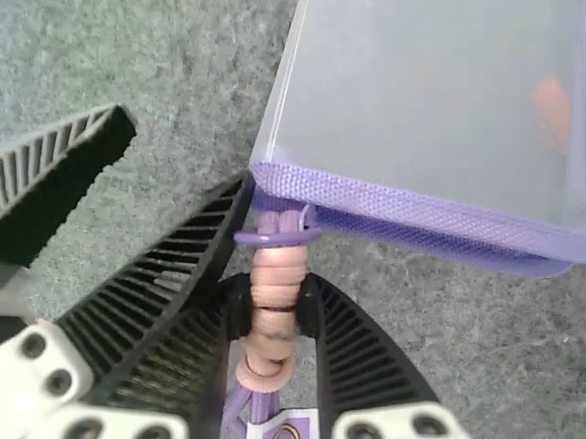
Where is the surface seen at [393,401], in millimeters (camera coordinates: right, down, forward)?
(17, 35, 80)

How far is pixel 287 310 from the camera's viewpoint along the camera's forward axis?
119 millimetres

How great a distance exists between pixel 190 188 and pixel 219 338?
6.16 inches

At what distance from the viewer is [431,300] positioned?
23.9cm

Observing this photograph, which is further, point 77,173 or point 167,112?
point 167,112

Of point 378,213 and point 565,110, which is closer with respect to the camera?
point 378,213

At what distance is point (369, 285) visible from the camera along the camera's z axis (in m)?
0.239

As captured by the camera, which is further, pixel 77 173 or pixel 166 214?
pixel 166 214

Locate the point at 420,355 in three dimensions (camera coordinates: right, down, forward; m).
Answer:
(0.069, 0.080, 0.244)

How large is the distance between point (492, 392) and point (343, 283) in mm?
108

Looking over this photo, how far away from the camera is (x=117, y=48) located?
23.3 centimetres

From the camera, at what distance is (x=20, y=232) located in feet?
0.391

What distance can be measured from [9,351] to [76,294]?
185 millimetres

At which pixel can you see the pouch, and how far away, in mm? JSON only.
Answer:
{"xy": [412, 101], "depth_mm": 225}

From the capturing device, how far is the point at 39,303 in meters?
0.257

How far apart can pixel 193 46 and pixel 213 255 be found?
6.57 inches

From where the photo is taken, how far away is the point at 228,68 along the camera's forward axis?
23.1cm

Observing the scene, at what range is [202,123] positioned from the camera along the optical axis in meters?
0.235
